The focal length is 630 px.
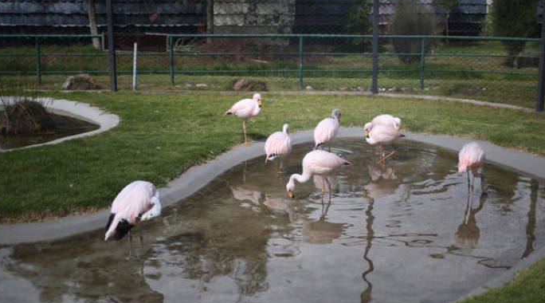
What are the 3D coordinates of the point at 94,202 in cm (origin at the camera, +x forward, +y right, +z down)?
(730, -205, 59)

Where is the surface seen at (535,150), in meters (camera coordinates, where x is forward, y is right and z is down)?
(9.93, 4.14, -0.02)

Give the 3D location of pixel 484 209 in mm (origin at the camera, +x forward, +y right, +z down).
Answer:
(7557, 2536, 693)

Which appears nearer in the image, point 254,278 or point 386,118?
point 254,278

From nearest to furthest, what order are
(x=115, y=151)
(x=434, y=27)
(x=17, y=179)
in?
(x=17, y=179)
(x=115, y=151)
(x=434, y=27)

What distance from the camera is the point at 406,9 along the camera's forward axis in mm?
21915

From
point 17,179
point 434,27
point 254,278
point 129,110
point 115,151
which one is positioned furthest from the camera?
point 434,27

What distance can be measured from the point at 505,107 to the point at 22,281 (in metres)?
11.7

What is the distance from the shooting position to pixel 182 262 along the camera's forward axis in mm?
5957

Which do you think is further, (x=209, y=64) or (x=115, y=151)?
(x=209, y=64)

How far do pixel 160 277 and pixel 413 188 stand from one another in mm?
4089

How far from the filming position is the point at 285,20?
23290 mm

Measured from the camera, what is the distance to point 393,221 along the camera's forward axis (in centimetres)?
715

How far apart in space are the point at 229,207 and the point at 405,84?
12158 mm

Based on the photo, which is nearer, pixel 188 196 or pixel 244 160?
pixel 188 196

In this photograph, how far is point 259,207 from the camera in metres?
7.73

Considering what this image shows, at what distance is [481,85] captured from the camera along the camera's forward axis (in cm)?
1754

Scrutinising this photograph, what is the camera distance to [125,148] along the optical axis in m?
9.92

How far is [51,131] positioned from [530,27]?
53.4 feet

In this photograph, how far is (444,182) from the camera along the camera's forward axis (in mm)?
8770

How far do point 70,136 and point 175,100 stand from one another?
4.68m

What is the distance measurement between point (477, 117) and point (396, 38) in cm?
895

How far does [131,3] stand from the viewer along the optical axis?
22.9 meters
